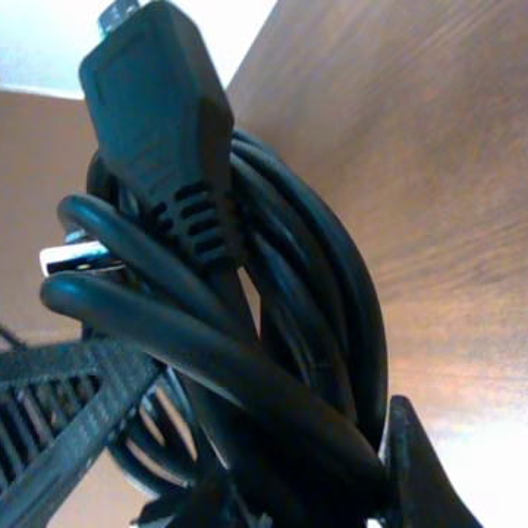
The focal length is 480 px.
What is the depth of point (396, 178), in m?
0.405
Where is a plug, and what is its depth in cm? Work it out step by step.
Position in the image: (151, 87)
Endpoints: (101, 157), (232, 124)
Span in the image = sqrt((232 - 101)**2 + (157 - 124)**2) = 135 px
Actual span ~ 3.2 cm
Distance from the camera = focal length * actual span / span in the image = 480 * 3.2 / 135 = 11.4 cm
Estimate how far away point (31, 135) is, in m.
0.782
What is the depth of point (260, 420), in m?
0.084
